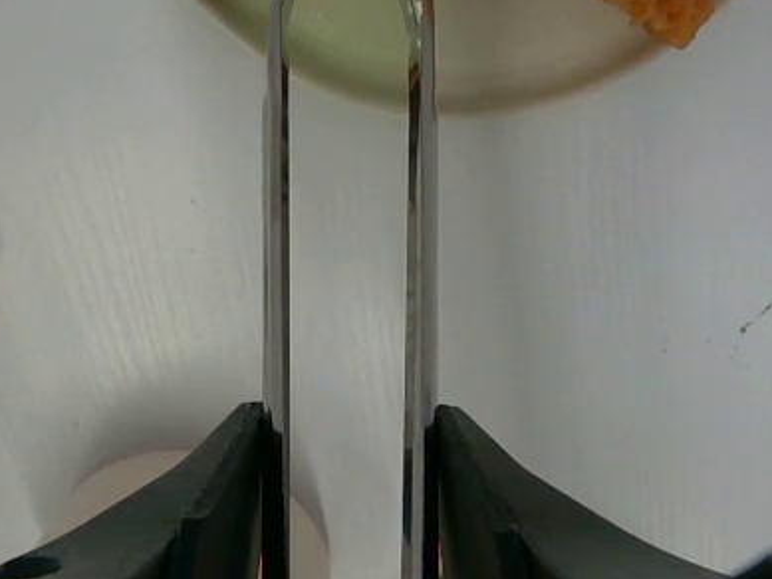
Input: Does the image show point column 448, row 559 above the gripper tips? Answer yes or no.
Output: No.
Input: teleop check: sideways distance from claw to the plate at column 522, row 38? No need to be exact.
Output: Right 5 centimeters.
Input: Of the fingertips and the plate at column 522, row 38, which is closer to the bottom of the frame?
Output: The fingertips.
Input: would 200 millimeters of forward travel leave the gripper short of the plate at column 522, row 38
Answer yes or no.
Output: No.
